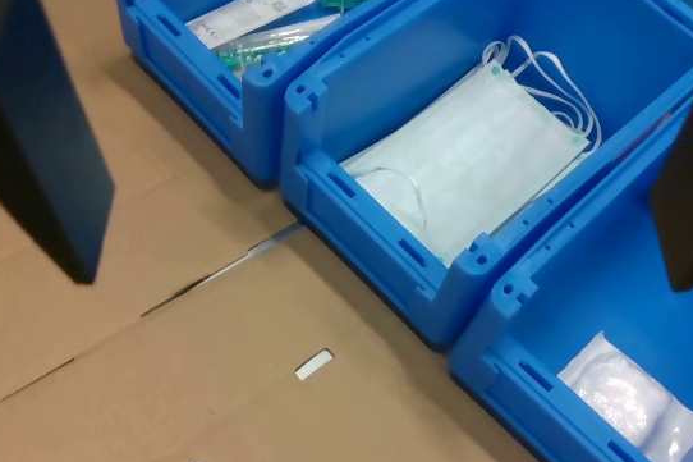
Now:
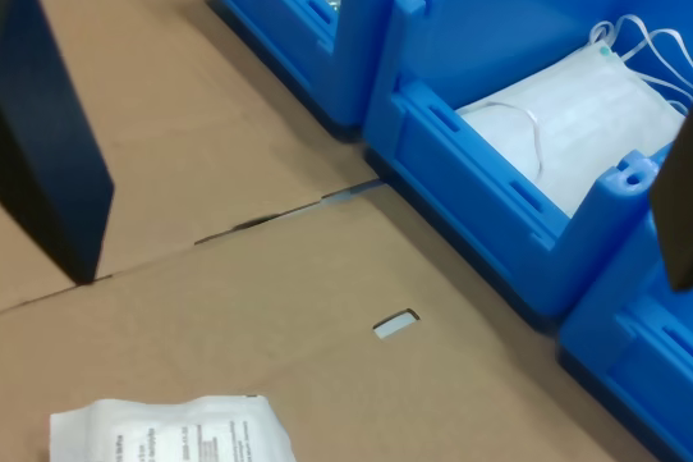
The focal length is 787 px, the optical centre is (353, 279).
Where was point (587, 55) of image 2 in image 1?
[479, 77]
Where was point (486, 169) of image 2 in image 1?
[378, 230]
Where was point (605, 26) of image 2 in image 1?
[497, 45]
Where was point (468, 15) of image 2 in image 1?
[357, 88]
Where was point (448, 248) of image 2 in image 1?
[359, 283]
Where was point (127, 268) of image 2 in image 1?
[85, 349]
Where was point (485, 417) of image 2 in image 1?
[388, 438]
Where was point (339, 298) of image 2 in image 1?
[265, 348]
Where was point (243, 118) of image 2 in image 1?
[174, 181]
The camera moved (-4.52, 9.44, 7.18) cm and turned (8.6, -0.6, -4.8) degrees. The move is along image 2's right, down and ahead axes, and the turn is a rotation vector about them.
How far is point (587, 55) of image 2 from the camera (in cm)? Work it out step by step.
In image 1: (479, 77)
Lens distortion: small
Corrected for the turn = (479, 77) rotated by (-8.6, 0.6, 4.8) degrees = (495, 210)
Shift in y = 210 - 55 = 155 px
Pixels from centre = 210 - 279 = -69 px
Depth = (focal length * move down - pixels from centre * move ahead) / shift = (787 * 9.44 - (-69) * 7.18) / 155 = (7429.28 - (-495.42)) / 155 = 7924.7 / 155 = 51.1 cm
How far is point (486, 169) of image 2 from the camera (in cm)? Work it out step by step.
In image 1: (378, 230)
Lens distortion: small
Corrected for the turn = (378, 230) rotated by (-8.6, 0.6, 4.8) degrees = (385, 351)
Shift in y = 351 - 169 = 182 px
Pixels from centre = 351 - 279 = 72 px
Depth = (focal length * move down - pixels from centre * move ahead) / shift = (787 * 9.44 - 72 * 7.18) / 182 = (7429.28 - 516.96) / 182 = 6912.32 / 182 = 38.0 cm
